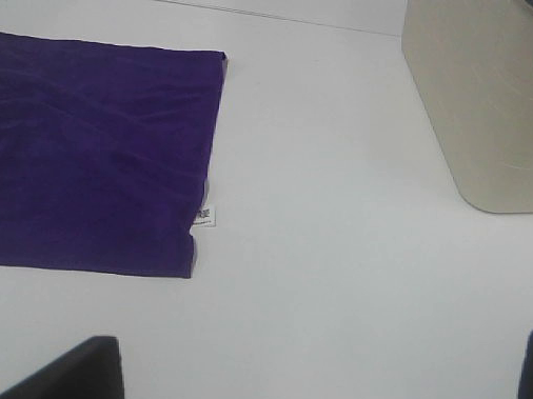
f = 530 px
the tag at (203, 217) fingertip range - 353 mm
